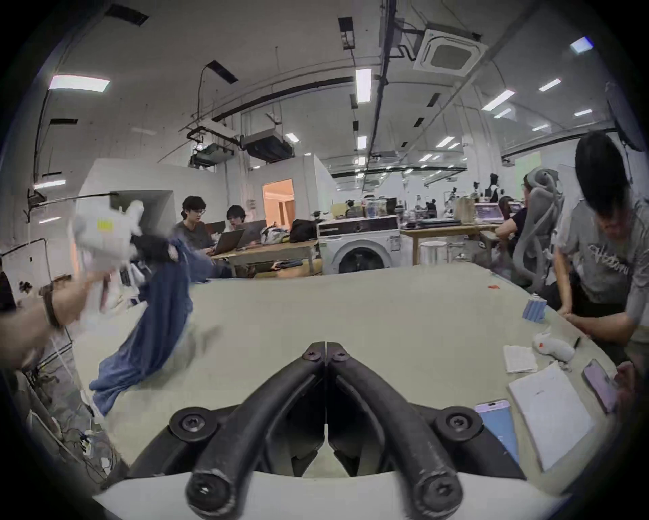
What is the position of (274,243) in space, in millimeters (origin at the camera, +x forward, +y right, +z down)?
(1475, -393, -131)

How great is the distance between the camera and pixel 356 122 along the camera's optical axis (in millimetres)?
6401

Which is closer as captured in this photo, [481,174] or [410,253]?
[410,253]

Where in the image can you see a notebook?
[551, 418]

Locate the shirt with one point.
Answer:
(159, 316)

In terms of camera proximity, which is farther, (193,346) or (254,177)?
(254,177)

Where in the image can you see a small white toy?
(551, 347)

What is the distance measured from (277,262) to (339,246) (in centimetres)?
99.3

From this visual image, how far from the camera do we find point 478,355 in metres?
0.30

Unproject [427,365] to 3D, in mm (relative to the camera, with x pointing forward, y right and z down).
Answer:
(324, 215, 219)

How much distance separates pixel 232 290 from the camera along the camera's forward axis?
1.01 m

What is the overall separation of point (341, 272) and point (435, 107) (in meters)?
8.57

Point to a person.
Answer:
(603,267)

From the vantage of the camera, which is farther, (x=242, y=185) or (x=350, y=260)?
(x=242, y=185)

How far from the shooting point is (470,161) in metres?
4.46

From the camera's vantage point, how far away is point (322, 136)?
692.9cm

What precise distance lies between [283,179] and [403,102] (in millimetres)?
5458

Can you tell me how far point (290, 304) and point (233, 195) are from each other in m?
6.13

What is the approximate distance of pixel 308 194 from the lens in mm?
6089

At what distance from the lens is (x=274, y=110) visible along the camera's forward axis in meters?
5.32

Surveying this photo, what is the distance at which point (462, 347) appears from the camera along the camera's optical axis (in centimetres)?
34.0
